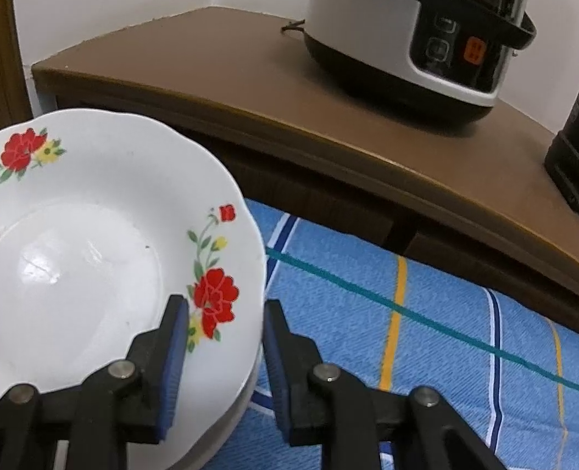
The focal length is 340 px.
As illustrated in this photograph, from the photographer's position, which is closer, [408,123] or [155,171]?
[155,171]

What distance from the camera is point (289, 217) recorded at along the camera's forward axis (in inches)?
8.71

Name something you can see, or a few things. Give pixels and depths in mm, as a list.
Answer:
- white rice cooker (412,1): 188 mm
- blue checked cloth (451,341): 180 mm

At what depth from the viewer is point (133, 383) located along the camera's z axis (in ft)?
0.227

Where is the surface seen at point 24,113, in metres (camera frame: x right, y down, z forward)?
(-0.259, -0.123, 0.242)

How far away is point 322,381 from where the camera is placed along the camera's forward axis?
0.078 metres

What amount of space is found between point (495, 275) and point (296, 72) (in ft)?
0.831

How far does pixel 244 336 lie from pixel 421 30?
0.237 metres

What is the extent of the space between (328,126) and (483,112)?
0.528 feet

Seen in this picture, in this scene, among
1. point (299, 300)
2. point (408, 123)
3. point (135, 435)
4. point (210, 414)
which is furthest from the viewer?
point (408, 123)

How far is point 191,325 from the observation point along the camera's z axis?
0.125m

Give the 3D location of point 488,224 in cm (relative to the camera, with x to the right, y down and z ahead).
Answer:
(14.6, -0.6, 21.3)

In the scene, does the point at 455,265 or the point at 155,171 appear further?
the point at 455,265

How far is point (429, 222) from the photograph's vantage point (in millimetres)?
237

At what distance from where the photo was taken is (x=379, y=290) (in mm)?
194

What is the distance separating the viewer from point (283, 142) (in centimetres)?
22.4

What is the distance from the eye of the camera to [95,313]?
4.95 inches

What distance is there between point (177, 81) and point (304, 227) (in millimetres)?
153
